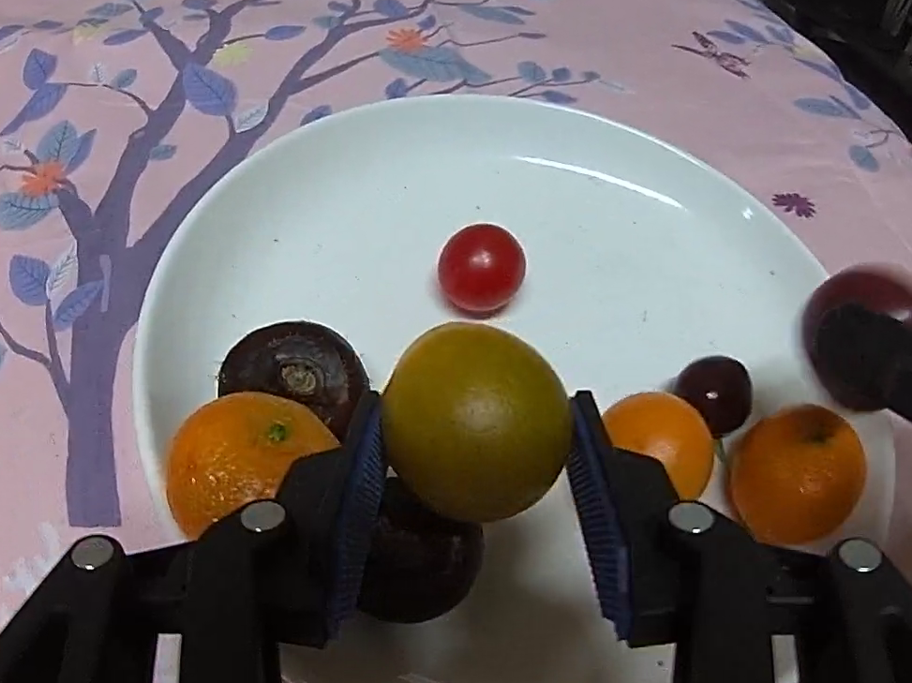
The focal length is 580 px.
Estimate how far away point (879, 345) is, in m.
0.10
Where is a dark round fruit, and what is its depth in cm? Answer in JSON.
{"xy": [294, 367], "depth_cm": 15.1}
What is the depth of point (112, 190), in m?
0.22
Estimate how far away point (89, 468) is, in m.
0.14
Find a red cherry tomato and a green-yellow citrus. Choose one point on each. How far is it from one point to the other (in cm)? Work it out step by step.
Red cherry tomato: at (480, 268), depth: about 19.2 cm
Green-yellow citrus: at (477, 433), depth: about 10.5 cm
Gap across the image: about 3.1 cm
Depth gap = 19.2 - 10.5 = 8.7 cm
Straight-line distance = sqrt(gap across the image^2 + depth gap^2) = sqrt(3.1^2 + 8.7^2) = 9.2 cm
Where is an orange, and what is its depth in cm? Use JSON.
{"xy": [239, 461], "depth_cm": 10.5}
